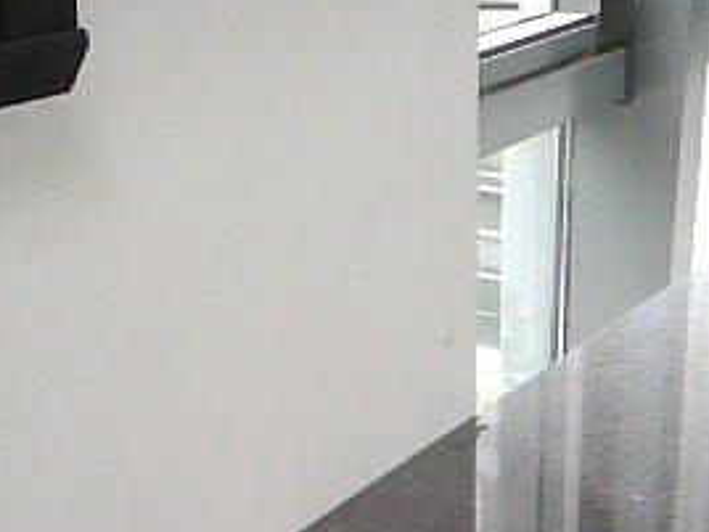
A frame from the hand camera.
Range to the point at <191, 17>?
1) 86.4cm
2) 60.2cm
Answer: 2
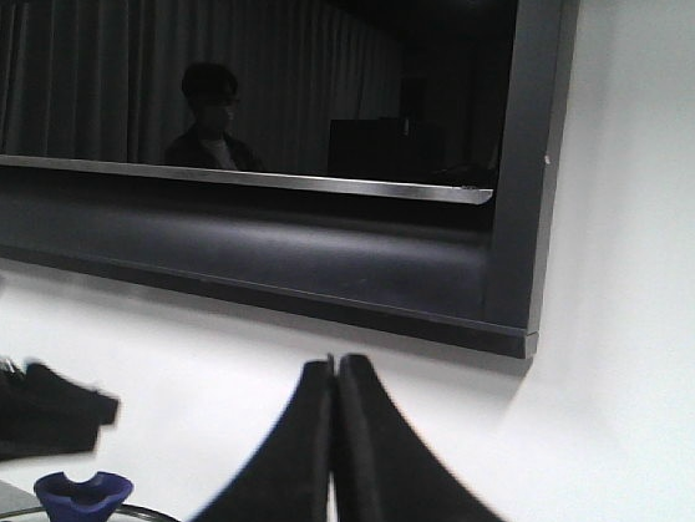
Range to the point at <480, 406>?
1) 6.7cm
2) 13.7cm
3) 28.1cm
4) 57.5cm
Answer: 4
